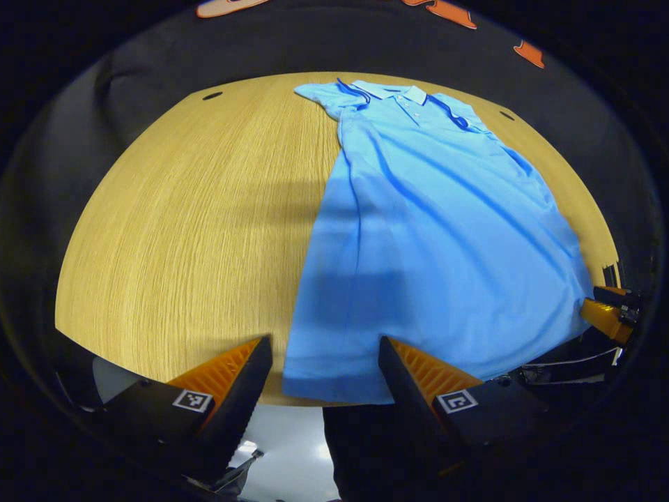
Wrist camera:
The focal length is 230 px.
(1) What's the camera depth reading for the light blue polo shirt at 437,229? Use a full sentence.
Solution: The estimated depth of the light blue polo shirt at 437,229 from the camera is 18.2 cm.
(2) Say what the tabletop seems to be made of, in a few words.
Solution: Light-coloured wood
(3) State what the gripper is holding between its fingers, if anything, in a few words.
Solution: Nothing between the fingers
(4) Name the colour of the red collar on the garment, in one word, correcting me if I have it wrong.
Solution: White
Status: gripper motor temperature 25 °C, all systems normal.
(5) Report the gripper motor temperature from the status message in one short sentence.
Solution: The gripper motor temperature is 25 °C.
